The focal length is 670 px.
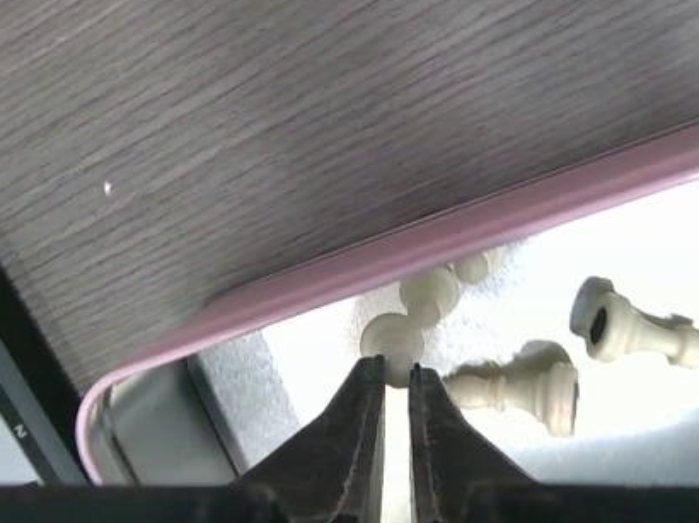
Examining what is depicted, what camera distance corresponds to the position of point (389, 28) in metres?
0.17

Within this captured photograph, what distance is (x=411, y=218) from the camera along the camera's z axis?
0.18m

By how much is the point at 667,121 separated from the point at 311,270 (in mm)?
97

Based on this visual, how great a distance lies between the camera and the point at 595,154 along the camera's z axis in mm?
165

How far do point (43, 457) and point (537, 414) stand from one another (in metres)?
0.15

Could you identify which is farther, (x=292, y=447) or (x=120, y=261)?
(x=120, y=261)

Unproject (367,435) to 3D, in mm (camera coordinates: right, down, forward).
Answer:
(3, 28, 106)

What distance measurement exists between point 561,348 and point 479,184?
50 mm

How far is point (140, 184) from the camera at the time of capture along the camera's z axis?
197 millimetres

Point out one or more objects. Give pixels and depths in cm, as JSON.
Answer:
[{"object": "pink-rimmed tray", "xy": [543, 215], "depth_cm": 12.1}]

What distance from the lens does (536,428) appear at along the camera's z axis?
0.18 m

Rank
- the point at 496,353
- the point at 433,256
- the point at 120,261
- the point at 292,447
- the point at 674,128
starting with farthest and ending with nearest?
the point at 120,261, the point at 496,353, the point at 674,128, the point at 433,256, the point at 292,447

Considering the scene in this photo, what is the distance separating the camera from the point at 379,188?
18.1 centimetres

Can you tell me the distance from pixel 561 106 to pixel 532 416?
0.08 meters

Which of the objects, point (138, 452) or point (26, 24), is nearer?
point (138, 452)

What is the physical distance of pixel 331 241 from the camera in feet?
0.62

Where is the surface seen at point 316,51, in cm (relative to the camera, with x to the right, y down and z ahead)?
(-0.8, -5.4, 17.6)

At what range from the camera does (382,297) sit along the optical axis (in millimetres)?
183
